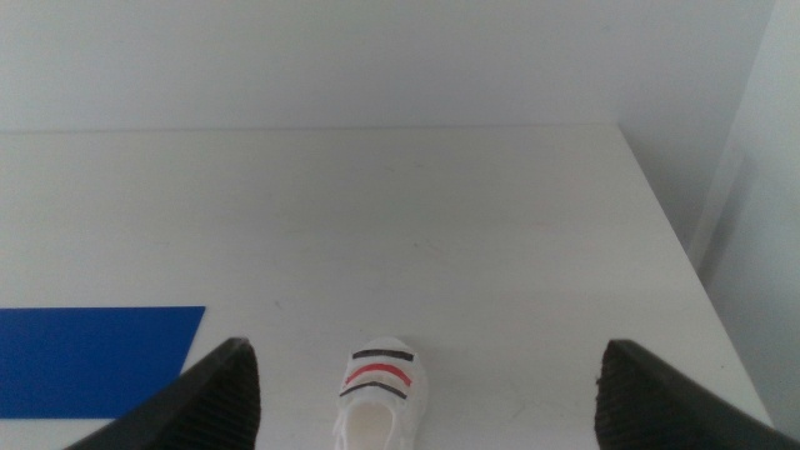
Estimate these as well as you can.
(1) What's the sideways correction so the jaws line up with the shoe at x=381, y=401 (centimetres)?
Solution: Left: 1.8 cm
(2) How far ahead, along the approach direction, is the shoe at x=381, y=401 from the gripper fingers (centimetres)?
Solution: 16.7 cm
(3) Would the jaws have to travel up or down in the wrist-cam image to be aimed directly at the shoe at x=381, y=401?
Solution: Down
